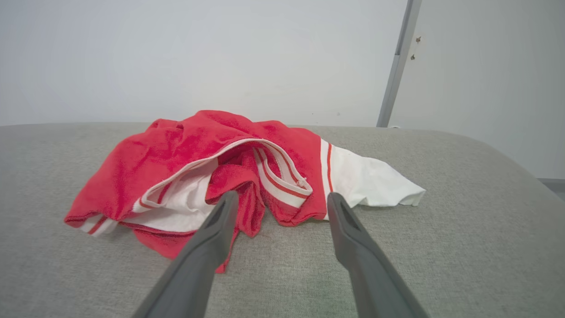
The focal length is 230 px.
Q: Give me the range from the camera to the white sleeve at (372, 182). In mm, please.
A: Approximately 210 mm.
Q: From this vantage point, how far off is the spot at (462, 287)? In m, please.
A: Approximately 0.155 m.
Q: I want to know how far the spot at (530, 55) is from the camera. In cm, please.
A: Approximately 49.2 cm.
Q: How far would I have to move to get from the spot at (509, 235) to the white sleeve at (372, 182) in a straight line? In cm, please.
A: Approximately 12.8 cm.
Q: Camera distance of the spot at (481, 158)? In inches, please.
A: Approximately 11.9 in.
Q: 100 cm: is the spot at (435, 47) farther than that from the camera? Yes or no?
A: No.
